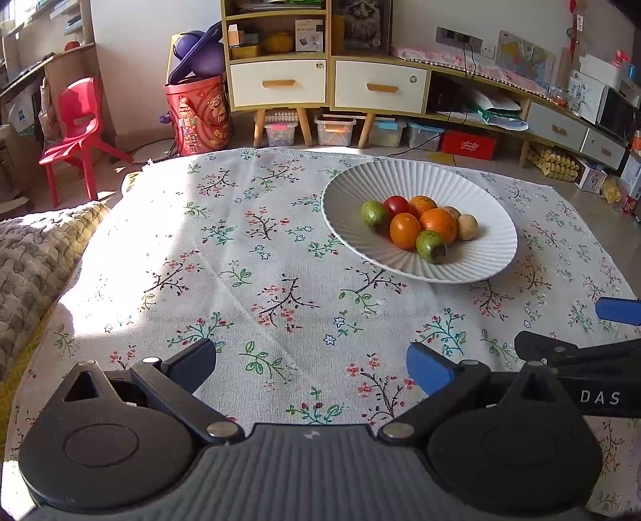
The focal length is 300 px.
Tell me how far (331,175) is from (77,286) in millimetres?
345

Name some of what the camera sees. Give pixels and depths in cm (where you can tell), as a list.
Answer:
- red chair (76,124): 93.3 cm
- red bucket (200,116): 101.9 cm
- white ribbed plate (473,188): 31.6 cm
- knitted blanket (36,249)
- red tomato (396,204): 28.8 cm
- floral tablecloth (248,261): 28.0 cm

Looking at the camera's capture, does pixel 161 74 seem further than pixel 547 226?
Yes

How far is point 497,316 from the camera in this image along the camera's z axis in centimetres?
24.0

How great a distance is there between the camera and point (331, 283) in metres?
0.263

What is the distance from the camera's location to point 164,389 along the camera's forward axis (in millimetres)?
74

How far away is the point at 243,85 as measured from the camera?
0.938 metres

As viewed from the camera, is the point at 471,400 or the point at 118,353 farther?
the point at 118,353

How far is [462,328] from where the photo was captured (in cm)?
22.9

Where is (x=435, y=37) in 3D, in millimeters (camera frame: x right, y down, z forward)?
(564, -1081, 952)

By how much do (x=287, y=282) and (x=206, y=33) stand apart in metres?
1.091

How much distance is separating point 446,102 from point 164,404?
134.0 cm

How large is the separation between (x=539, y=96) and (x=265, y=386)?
155.7cm

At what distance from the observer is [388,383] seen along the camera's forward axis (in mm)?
203

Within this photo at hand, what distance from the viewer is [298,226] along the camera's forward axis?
1.053ft

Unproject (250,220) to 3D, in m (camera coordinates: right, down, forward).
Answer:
(-0.069, -0.060, 0.328)

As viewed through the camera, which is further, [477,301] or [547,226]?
[547,226]

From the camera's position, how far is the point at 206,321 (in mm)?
235
